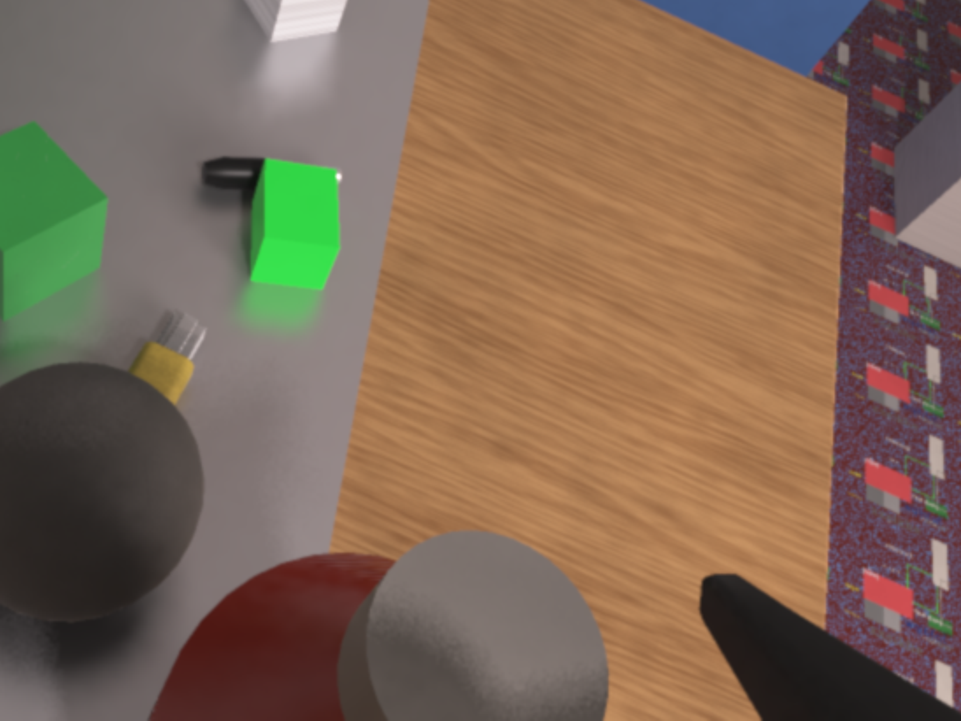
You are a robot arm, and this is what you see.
**After a 8 centimetres push forward along its pointing axis, is the end effector still shy of the plug located at (170,356)? Return a boolean.**
true

**After a 40 centimetres push forward along its pointing axis, is the end effector still shy of the block located at (295,225)? Return a boolean.**
false

**After a 10 centimetres push forward along its pointing axis, is the end effector still shy of the cube located at (16,218)? Return a boolean.**
true

**After a 30 centimetres push forward along its pointing axis, is the end effector still shy of the plug located at (237,172)? Return a boolean.**
false

**After a 70 centimetres push forward along its pointing axis, is the end effector still shy of pixel (188,25)? Return a boolean.**
false

